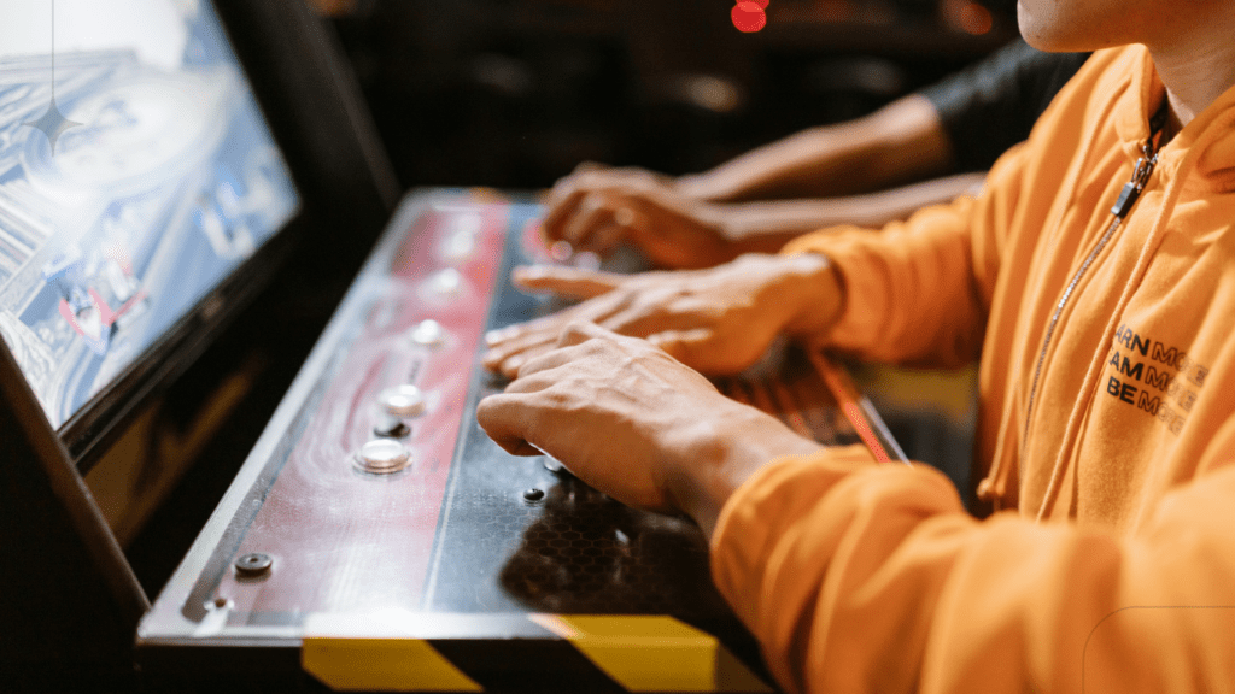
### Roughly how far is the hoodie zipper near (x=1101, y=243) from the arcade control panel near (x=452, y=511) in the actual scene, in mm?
394 mm.

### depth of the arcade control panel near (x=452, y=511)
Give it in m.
0.574 m.

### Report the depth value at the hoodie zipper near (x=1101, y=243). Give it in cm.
63.3 cm.

